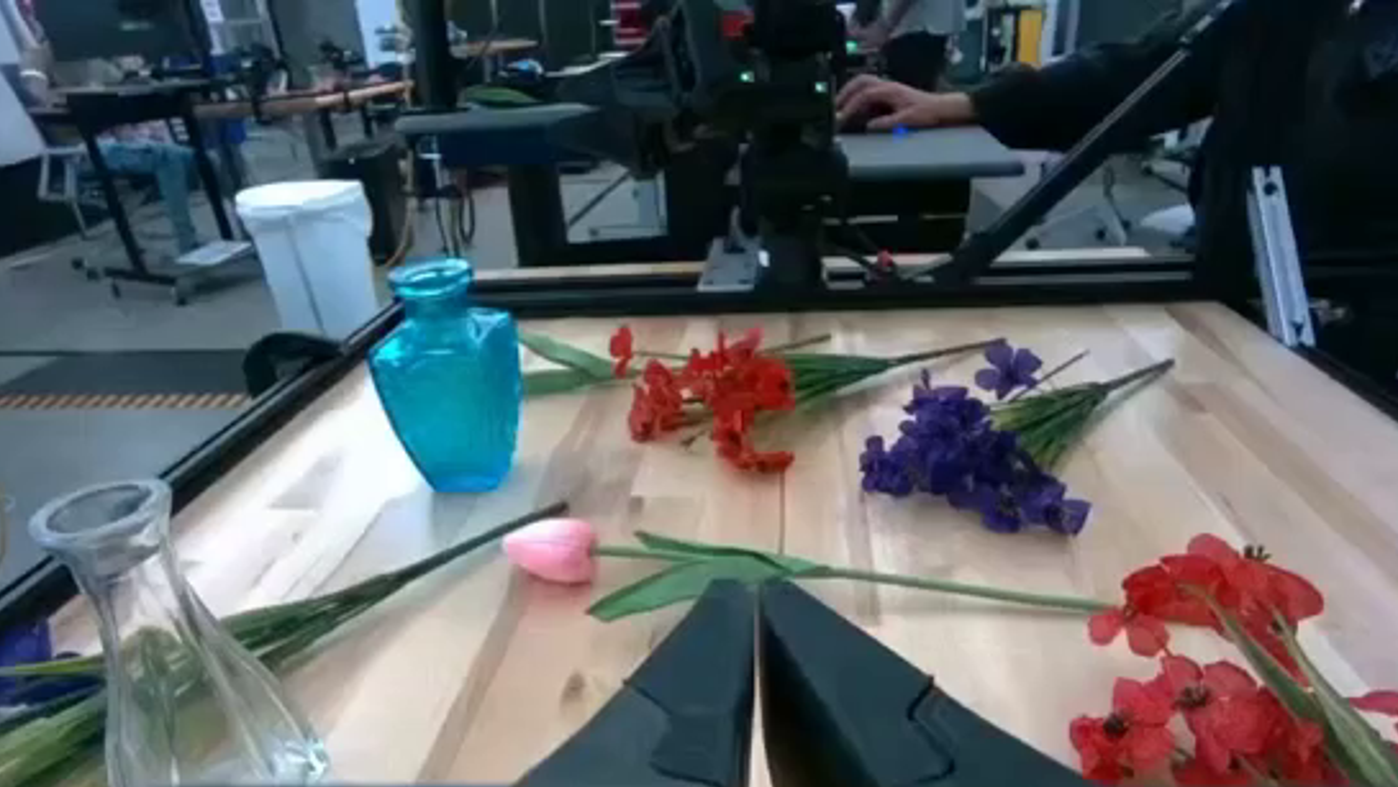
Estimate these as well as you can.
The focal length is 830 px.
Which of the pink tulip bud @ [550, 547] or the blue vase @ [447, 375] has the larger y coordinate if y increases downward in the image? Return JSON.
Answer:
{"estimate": "the pink tulip bud"}
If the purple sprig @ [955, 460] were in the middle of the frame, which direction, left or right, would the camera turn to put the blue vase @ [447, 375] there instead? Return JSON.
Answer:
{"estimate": "left"}
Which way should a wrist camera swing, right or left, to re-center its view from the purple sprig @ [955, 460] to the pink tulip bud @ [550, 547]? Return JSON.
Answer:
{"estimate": "left"}
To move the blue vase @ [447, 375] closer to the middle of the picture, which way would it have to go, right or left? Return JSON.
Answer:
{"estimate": "right"}
